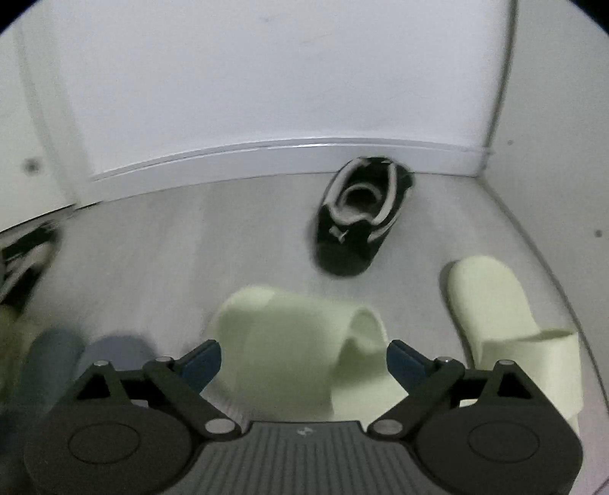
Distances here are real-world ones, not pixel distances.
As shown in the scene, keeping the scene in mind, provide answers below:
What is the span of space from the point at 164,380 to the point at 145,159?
0.404 meters

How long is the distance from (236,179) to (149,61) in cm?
22.6

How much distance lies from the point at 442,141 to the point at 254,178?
30.8cm

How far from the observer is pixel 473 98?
1.100 ft

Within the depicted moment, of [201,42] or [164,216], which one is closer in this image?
[201,42]

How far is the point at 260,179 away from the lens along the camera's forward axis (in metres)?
0.398

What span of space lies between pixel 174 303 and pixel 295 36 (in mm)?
346

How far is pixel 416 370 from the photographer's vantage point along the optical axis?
0.324 feet

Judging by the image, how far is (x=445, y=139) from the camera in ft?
1.276

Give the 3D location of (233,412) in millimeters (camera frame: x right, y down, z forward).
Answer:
(-55, 102, 184)

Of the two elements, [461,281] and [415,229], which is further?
[415,229]

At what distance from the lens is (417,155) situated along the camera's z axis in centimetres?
39.9

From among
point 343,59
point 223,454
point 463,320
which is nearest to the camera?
point 223,454

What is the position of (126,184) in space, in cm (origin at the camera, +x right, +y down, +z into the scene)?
(-29.3, -13.9, 37.2)

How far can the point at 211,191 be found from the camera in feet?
1.252

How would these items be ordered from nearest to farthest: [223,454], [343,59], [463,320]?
[223,454], [463,320], [343,59]

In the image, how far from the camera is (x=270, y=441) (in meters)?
0.050

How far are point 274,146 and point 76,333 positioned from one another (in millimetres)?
349

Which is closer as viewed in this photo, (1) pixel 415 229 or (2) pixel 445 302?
(2) pixel 445 302

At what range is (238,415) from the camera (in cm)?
18.2

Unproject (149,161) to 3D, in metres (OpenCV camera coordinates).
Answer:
(-0.237, -0.164, 0.353)

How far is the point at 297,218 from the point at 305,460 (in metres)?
0.310

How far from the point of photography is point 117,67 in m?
0.241
